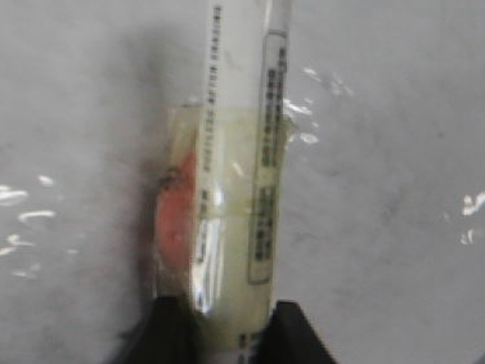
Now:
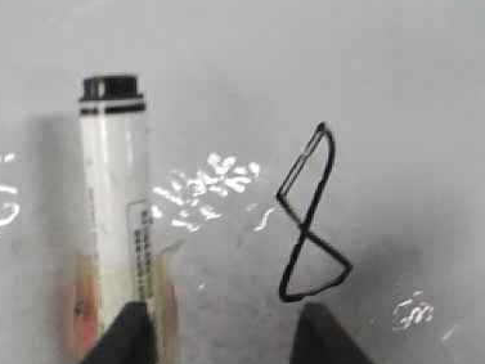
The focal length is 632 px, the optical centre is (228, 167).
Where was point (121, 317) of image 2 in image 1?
on the gripper
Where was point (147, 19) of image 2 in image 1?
out of view
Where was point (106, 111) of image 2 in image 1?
moved
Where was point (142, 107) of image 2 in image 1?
moved
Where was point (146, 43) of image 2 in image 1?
out of view
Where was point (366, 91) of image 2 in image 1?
out of view
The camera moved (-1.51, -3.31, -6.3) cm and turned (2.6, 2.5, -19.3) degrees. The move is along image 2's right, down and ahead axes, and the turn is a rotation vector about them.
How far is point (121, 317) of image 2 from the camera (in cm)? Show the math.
Same point in image 1: it moves with the camera, so can't triangulate
Depth by eye: about 10.3 cm
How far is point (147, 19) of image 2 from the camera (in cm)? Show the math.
Same point in image 1: out of view, so can't triangulate
Depth by eye: about 17.9 cm
